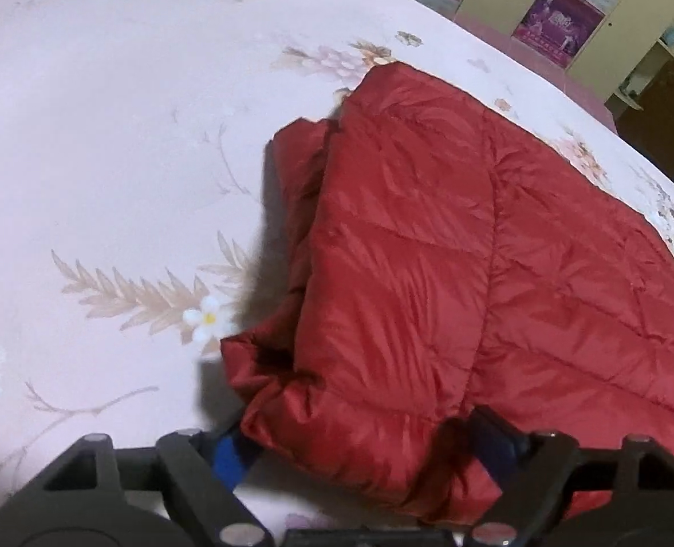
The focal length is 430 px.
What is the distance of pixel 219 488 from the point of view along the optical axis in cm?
7.3

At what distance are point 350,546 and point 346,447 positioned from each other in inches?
2.34

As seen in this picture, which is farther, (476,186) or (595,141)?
(595,141)

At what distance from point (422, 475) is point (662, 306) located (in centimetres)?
22.9

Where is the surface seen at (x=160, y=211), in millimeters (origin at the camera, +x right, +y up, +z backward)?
(-86, 31, -194)

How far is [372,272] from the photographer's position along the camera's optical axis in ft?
0.49

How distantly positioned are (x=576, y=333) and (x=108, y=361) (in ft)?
0.66

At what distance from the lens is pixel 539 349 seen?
0.549 feet

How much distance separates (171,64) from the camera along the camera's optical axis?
272 mm

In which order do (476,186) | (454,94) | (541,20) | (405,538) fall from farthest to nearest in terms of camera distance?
(541,20) → (454,94) → (476,186) → (405,538)

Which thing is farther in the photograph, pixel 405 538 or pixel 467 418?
pixel 467 418

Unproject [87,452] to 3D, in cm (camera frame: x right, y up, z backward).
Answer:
(-6.0, -4.0, -8.1)

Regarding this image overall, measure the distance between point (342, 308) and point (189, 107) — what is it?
0.617 ft

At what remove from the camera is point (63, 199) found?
0.583 feet

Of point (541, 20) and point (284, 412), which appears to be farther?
point (541, 20)

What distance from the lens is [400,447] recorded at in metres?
0.12

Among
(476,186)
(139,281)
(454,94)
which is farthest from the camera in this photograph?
(454,94)

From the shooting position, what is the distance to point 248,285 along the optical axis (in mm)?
187

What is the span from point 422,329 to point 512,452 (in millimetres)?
57

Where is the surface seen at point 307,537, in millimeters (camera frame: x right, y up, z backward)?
(-5, -42, -59)

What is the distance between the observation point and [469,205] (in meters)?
0.20

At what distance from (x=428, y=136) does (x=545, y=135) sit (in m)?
0.31

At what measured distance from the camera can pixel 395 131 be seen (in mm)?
218
